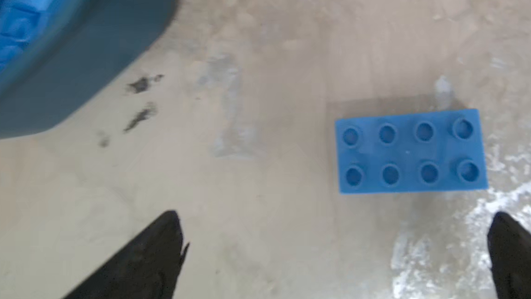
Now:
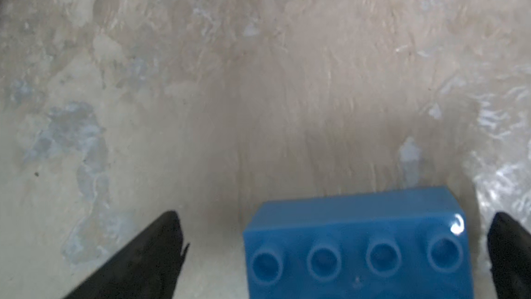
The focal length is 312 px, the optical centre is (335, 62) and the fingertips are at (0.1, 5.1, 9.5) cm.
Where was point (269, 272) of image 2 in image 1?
[352, 140]
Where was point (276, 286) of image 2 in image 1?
[356, 149]
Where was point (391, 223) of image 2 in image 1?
[429, 116]
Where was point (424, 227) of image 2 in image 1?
[451, 118]
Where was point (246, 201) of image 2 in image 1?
[330, 118]
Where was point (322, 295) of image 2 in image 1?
[386, 156]
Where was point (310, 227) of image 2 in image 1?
[377, 118]
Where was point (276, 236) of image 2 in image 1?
[356, 122]
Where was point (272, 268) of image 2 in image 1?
[354, 138]
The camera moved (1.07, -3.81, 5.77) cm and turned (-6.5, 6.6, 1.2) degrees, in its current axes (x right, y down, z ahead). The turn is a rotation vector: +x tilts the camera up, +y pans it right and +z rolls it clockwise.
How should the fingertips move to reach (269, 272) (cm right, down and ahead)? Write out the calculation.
Same point in image 1: (352, 140)
Lens distortion: small
Corrected for the turn = (352, 140) rotated by (6.5, -6.6, -1.2) degrees = (317, 103)
Shift in y = 103 − 272 = -169 px
Pixels from centre = 103 − 62 = 41 px
Depth = (focal length × move down − pixels from centre × move ahead) ÷ shift = (312 × (-3.81) − 41 × 5.77) ÷ (-169) = (-1188.72 − 236.57) ÷ (-169) = -1425.29 ÷ (-169) = 8.4 cm
Right of the camera ≈ -1.8 cm
Down from the camera ≈ 5.3 cm
Offset = (right, down, depth) − fingertips = (-1.8, 5.3, 8.4) − (0.1, 5.1, 9.5) = (-1.9, 0.2, -1.1) cm
Between the fingers? yes
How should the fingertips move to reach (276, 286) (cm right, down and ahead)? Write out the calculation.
Same point in image 1: (356, 149)
Lens distortion: small
Corrected for the turn = (356, 149) rotated by (6.5, -6.6, -1.2) degrees = (321, 112)
Shift in y = 112 − 286 = -174 px
Pixels from centre = 112 − 62 = 50 px
Depth = (focal length × move down − pixels from centre × move ahead) ÷ shift = (312 × (-3.81) − 50 × 5.77) ÷ (-174) = (-1188.72 − 288.5) ÷ (-174) = -1477.22 ÷ (-174) = 8.5 cm
Right of the camera ≈ -1.6 cm
Down from the camera ≈ 5.7 cm
Offset = (right, down, depth) − fingertips = (-1.6, 5.7, 8.5) − (0.1, 5.1, 9.5) = (-1.7, 0.6, -1.0) cm
Between the fingers? yes
